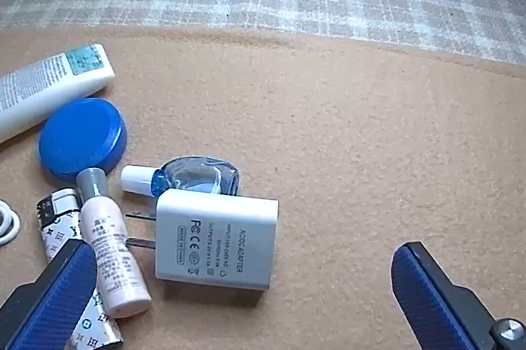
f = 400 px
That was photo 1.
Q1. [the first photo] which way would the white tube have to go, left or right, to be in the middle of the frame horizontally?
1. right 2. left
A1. 1

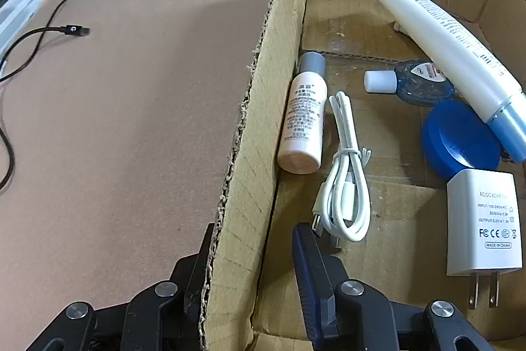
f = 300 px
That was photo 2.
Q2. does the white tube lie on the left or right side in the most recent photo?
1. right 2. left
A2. 1

